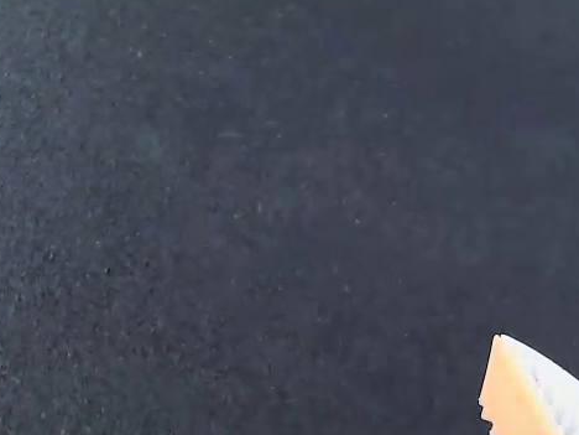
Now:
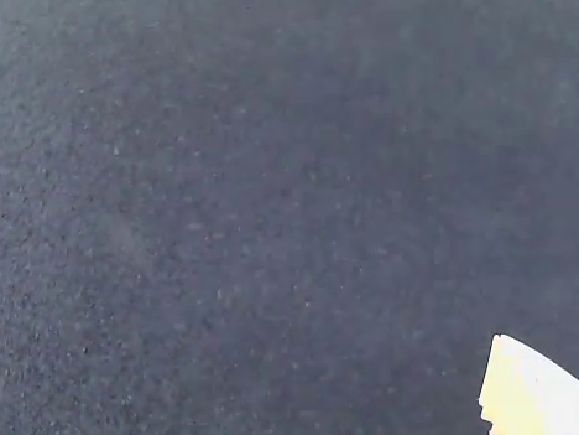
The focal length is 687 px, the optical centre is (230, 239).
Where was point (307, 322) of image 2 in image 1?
[357, 240]
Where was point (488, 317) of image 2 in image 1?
[547, 243]
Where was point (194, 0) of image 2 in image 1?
out of view
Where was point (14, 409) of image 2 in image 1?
[25, 341]
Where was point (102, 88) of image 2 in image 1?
out of view
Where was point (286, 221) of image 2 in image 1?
[330, 129]
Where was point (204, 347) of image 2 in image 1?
[244, 266]
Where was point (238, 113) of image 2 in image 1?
[272, 17]
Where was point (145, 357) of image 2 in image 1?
[176, 278]
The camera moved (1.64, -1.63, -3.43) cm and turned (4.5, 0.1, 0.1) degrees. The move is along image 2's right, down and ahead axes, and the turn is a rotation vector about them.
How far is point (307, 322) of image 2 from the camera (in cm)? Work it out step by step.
Match in image 1: (357, 240)
Lens distortion: small
Without the rotation = (357, 240) rotated by (-4.5, -0.1, -0.1) degrees = (356, 294)
Parallax in x = 356 − 307 = 49 px
Pixels from centre = 356 − 230 = 126 px
Depth = (focal length × move right − pixels from centre × move ahead) / parallax = (687 × 1.64 − 126 × (-3.43)) / 49 = (1126.68 − (-432.18)) / 49 = 1558.86 / 49 = 31.8 cm
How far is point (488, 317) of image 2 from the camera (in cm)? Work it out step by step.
Match in image 1: (547, 243)
Lens distortion: too large to triangulate
Estimated depth ≈ 32.1 cm
